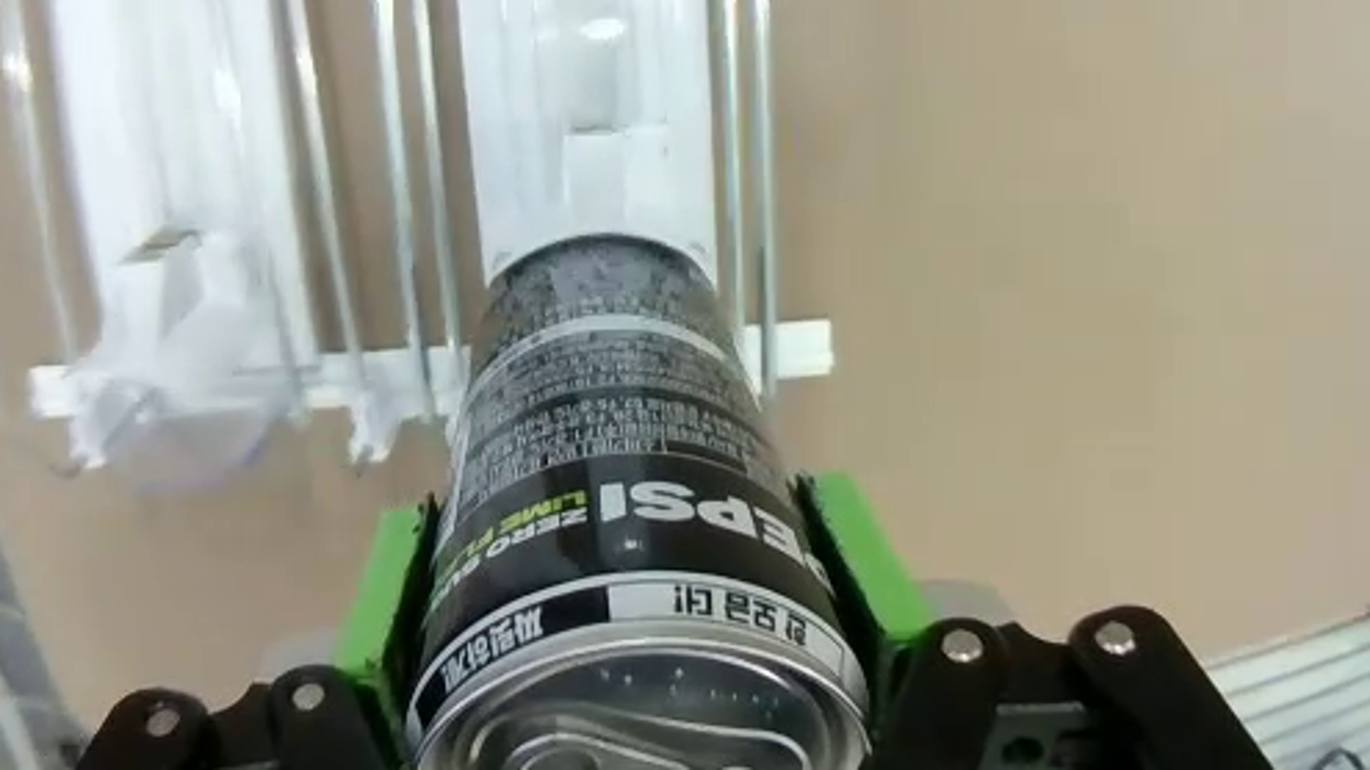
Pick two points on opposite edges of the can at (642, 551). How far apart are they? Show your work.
True size ≈ 4.6 cm
Opposite edges: (435, 551), (809, 551)
Apparent size = 809 - 435 = 374 px
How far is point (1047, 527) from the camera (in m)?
0.313
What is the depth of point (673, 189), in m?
0.270
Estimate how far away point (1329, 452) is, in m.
0.312
